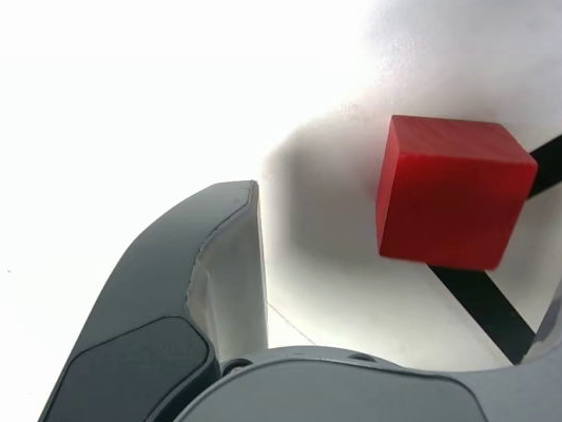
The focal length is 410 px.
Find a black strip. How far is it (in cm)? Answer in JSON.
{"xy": [475, 290], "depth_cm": 19.2}
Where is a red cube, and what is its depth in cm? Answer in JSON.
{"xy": [457, 177], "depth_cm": 11.8}
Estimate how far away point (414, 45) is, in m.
0.145
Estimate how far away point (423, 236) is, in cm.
13.0
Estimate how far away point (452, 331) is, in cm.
20.7
